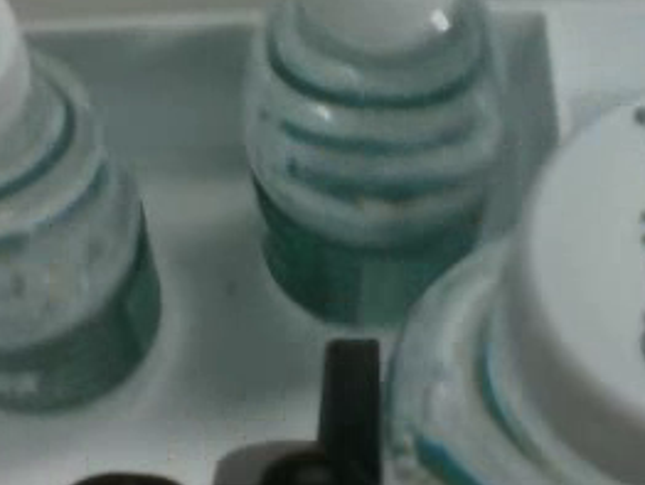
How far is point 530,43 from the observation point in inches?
15.43

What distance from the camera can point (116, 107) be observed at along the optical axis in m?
0.432

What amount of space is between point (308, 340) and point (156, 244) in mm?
55

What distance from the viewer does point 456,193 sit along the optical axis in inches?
13.06

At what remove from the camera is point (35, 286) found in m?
0.322

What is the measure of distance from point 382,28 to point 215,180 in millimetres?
184

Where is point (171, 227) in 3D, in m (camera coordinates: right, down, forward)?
(-0.046, -0.004, 0.449)

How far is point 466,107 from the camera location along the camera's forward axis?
31.0cm

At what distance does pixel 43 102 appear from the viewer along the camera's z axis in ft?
0.943

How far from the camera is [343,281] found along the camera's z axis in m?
0.369

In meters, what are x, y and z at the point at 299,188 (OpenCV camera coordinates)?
(-0.005, -0.012, 0.329)

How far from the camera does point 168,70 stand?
41.6cm

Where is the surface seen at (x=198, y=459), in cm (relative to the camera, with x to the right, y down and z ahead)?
(-3.5, 6.0, 42.2)

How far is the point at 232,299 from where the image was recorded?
0.440 m
